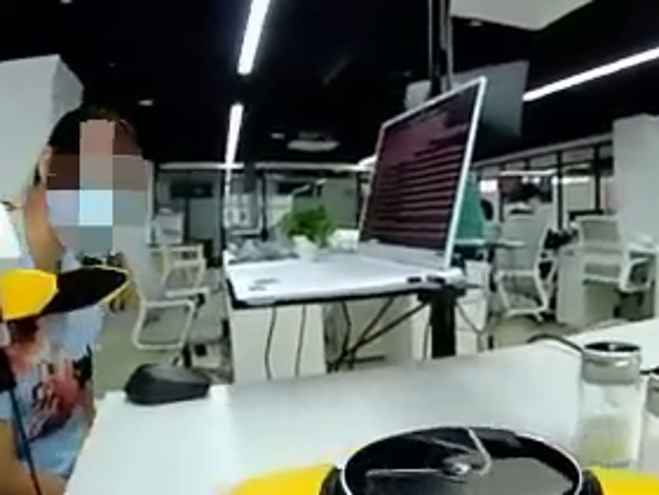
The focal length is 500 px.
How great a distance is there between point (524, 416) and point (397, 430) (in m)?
0.120

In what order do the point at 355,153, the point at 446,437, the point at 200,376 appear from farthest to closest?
the point at 355,153 → the point at 200,376 → the point at 446,437

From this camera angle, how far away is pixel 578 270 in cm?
364.4

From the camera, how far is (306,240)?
3.279 m

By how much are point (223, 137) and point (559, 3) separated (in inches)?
166.40

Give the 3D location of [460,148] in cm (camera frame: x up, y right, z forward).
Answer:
(12.3, 16.0, 58.9)

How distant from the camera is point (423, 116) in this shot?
0.732 metres

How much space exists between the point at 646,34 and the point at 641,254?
218.6 cm

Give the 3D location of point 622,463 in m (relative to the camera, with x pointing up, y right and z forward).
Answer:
(-0.159, 0.200, 0.284)

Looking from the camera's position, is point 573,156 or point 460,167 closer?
point 460,167

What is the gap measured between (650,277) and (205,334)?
312.5 centimetres

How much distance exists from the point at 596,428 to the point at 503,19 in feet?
12.467

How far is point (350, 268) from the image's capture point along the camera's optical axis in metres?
0.701

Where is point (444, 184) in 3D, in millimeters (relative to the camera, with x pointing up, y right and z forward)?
(81, 144, 609)

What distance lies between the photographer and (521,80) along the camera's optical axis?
179.0 centimetres

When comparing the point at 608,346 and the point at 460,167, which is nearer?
the point at 608,346

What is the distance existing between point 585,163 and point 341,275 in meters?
5.255

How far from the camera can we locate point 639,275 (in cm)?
320.8

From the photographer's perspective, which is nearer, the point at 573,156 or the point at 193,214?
the point at 573,156

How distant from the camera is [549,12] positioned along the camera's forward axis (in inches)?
122.65

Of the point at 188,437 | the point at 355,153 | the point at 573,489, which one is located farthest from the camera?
the point at 355,153

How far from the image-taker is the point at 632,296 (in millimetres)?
3315

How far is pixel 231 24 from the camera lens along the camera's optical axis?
4.223 m
